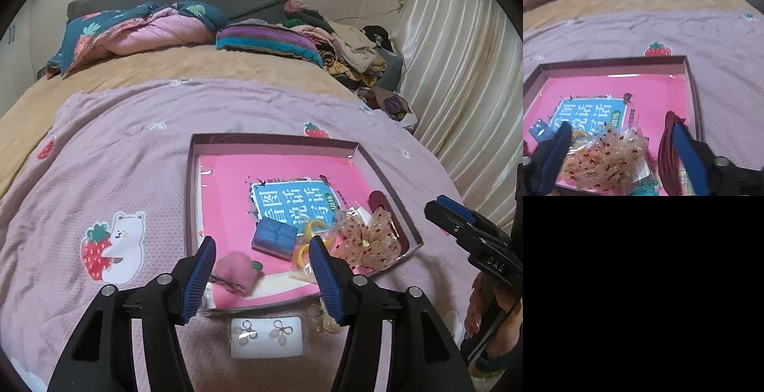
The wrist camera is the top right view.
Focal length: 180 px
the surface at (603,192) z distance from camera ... 0.17m
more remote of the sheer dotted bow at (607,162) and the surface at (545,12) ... the surface at (545,12)
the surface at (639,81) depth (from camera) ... 0.32m
